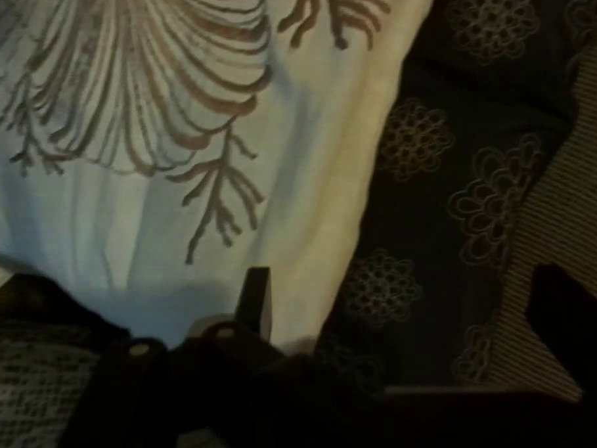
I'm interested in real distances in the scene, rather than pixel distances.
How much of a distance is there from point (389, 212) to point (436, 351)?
0.310 feet

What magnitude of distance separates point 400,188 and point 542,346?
224 mm

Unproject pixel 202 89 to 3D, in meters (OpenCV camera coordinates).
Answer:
(-0.043, -0.060, 0.216)

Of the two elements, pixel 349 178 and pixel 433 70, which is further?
pixel 433 70

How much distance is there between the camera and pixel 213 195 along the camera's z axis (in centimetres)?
21.6

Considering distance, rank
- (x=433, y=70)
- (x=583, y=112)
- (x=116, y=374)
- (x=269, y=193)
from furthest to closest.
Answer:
(x=583, y=112), (x=433, y=70), (x=269, y=193), (x=116, y=374)

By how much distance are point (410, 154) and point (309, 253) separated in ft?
0.376

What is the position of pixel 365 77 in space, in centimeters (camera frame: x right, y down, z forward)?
(2.9, -6.3, 20.7)

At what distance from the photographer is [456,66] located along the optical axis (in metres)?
0.283

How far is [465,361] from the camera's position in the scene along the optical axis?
30.5cm

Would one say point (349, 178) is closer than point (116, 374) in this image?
No

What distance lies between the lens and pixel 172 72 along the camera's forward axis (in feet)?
0.716

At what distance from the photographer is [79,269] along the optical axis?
268mm

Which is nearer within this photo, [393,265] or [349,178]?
[349,178]

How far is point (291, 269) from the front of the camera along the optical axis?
0.206 meters

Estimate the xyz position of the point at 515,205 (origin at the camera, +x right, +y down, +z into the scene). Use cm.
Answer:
(13.6, -1.2, 29.7)

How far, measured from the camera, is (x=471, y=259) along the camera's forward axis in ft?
0.959

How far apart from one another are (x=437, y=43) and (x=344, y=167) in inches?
4.93

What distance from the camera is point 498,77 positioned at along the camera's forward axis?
0.928 feet

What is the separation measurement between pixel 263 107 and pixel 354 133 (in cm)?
4.1

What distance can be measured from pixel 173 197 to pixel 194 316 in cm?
5.6

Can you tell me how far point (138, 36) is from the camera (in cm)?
22.1

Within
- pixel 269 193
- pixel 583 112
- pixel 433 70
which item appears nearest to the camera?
pixel 269 193
